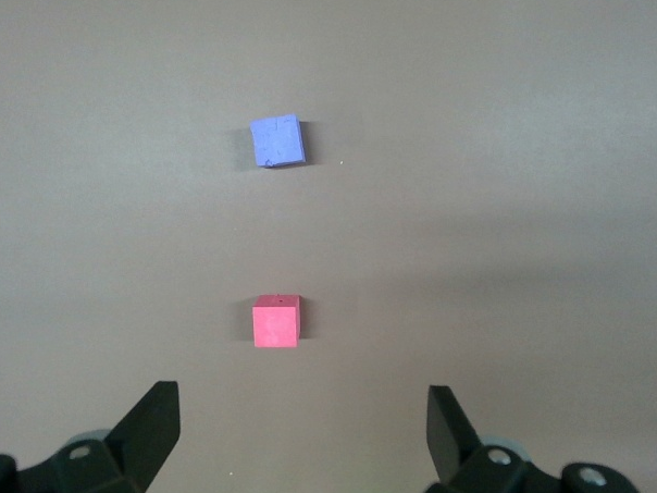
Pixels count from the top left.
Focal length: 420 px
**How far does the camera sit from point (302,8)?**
22.6 inches

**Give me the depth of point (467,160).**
23.8 inches

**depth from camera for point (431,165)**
23.9 inches

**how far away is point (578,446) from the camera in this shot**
26.5 inches

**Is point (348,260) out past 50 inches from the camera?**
No

